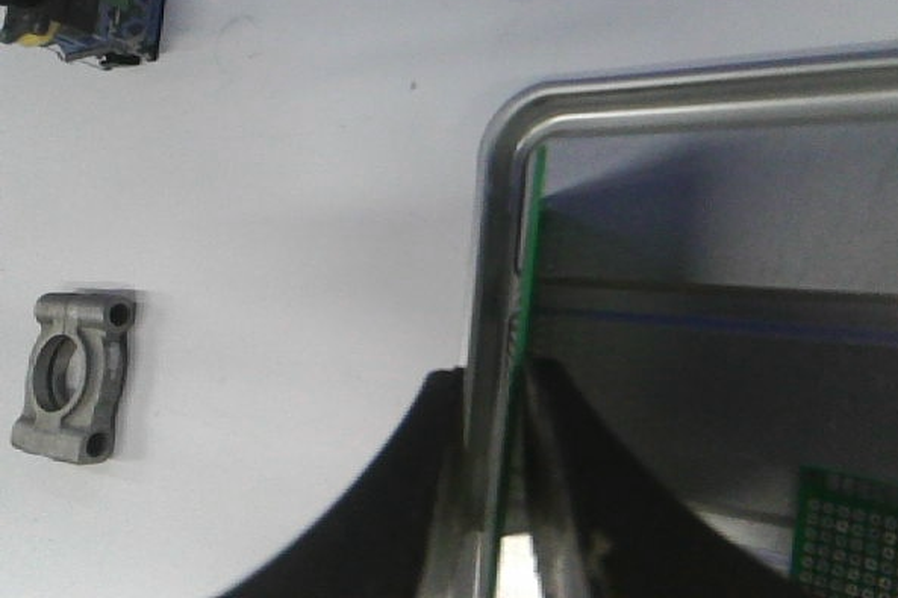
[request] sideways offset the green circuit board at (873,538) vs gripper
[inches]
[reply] 2.7in to the right, approximately.
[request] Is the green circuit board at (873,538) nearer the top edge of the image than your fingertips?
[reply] No.
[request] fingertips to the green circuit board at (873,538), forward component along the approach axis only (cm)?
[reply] About 0.8cm, forward only.
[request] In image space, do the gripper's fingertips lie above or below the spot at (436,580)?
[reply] The gripper's fingertips appear above the spot at (436,580) in the shot.
